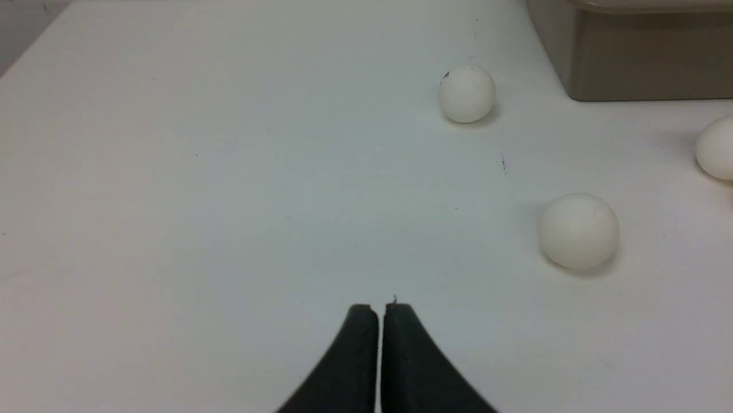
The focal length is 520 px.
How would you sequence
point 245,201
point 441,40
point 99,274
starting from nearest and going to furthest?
point 99,274, point 245,201, point 441,40

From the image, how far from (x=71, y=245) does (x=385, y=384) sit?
0.255 metres

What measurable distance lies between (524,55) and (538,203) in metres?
0.184

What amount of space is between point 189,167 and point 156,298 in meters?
0.105

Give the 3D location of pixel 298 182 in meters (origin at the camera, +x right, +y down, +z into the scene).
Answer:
(-0.046, -0.020, 0.334)

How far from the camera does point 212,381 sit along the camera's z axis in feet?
0.782

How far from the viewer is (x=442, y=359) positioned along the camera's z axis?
0.090m

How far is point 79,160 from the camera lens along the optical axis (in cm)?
34.6

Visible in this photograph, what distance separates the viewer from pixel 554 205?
0.288m

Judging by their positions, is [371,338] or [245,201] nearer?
[371,338]

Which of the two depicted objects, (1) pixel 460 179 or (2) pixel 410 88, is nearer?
(1) pixel 460 179

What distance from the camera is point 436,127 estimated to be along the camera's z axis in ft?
1.237

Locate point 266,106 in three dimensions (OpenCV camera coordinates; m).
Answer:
(-0.078, -0.080, 0.392)

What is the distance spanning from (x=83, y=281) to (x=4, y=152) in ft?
0.473

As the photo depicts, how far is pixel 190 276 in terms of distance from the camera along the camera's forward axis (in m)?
0.280

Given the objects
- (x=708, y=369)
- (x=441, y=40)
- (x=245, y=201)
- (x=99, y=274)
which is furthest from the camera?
(x=441, y=40)

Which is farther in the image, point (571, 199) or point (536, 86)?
point (536, 86)

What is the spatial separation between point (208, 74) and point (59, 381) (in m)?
0.268

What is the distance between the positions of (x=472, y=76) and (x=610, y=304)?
0.182 m

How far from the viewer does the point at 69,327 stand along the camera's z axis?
10.12 inches

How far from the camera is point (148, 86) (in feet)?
1.346

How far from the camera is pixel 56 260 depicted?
28.6cm

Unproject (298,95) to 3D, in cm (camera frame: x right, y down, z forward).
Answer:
(-5.5, -9.2, 40.4)
